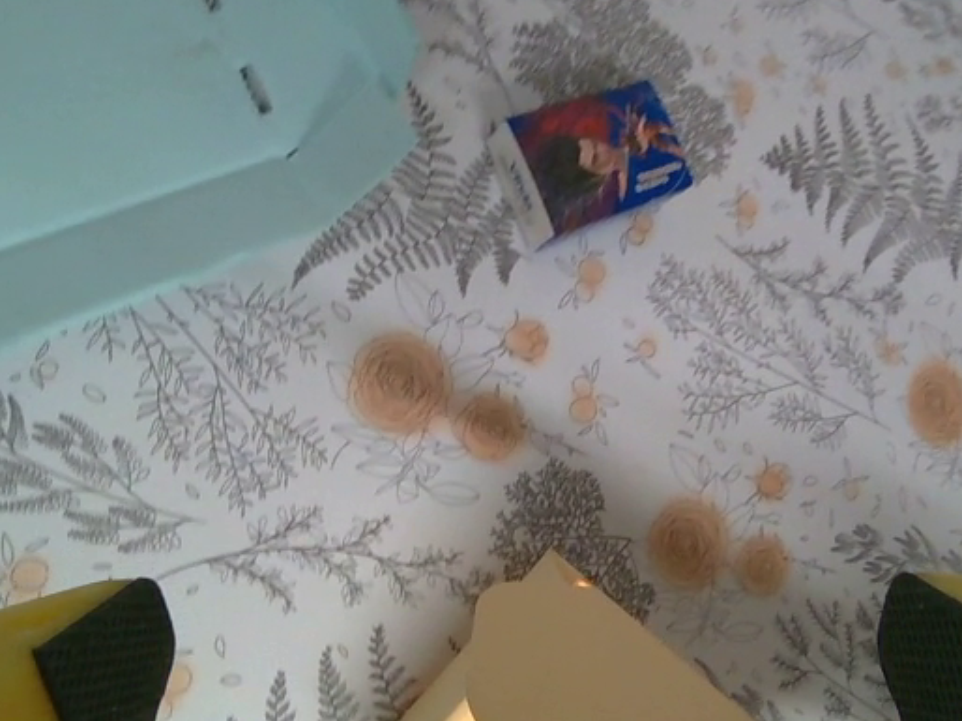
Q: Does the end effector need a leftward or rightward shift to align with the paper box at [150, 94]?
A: That's left.
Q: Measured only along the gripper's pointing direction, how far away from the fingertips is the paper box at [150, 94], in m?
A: 0.212 m along the approach axis.
